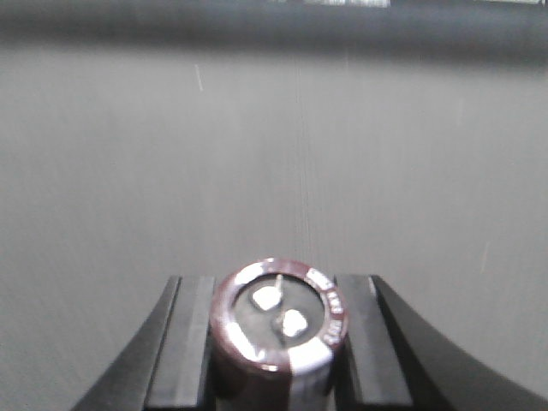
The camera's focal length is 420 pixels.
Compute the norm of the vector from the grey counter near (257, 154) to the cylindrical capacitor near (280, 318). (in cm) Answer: Somewhere around 29.2 cm.
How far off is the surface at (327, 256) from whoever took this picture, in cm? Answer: Roughly 27.5 cm.
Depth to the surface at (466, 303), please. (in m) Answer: Depth: 0.251 m.
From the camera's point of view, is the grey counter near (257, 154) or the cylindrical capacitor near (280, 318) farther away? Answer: the grey counter
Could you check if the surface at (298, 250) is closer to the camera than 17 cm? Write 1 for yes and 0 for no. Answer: 0
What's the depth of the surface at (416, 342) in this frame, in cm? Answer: Roughly 8.3 cm from the viewpoint.
